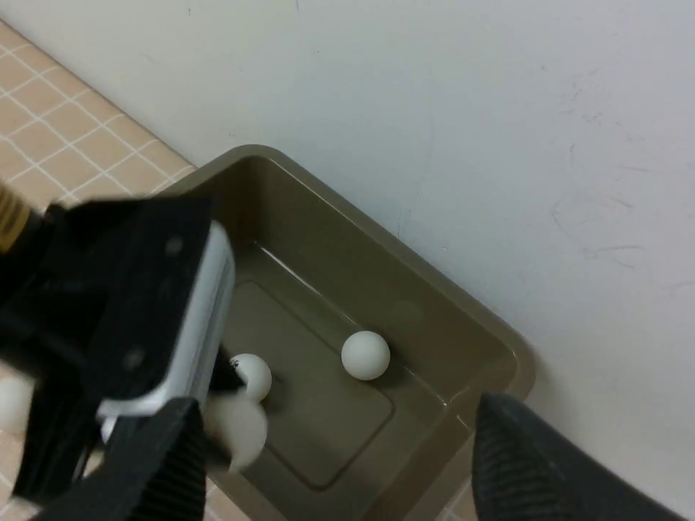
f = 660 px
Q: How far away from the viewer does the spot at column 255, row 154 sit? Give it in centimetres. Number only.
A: 55.1
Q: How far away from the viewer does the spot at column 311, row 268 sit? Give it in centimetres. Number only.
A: 58.1
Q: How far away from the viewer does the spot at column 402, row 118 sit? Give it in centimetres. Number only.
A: 45.5
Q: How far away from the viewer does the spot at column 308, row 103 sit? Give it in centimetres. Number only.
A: 50.4
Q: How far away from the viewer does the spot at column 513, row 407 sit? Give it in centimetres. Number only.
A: 10.9
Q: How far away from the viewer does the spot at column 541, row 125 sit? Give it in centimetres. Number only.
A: 39.3
